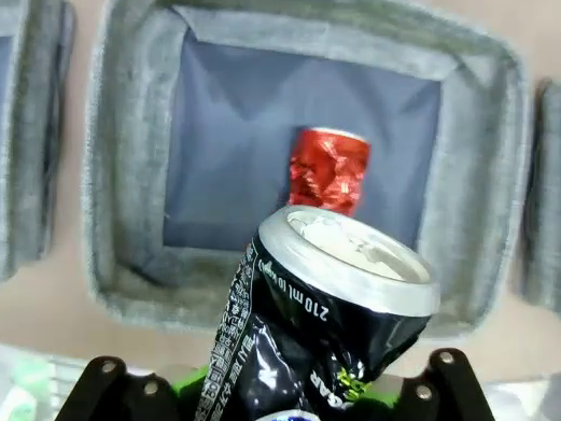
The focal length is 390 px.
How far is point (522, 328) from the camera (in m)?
0.334
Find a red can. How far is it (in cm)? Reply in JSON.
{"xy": [330, 158], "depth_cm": 24.6}
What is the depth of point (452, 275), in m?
0.287
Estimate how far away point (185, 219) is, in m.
0.293
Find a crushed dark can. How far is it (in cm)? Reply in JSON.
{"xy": [332, 298], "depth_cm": 8.6}
